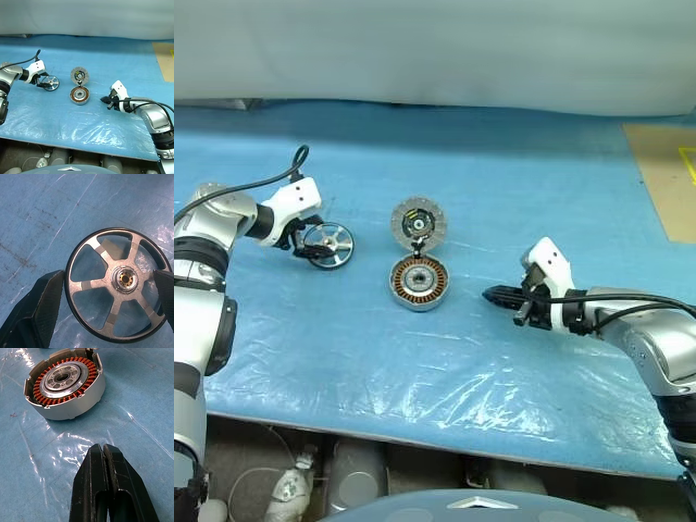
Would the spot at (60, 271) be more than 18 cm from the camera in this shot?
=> no
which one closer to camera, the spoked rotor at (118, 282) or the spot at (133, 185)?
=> the spoked rotor at (118, 282)
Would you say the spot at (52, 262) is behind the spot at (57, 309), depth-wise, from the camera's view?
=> yes
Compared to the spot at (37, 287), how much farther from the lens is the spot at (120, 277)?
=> about 3.0 cm
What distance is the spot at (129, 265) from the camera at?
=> about 10.6 cm
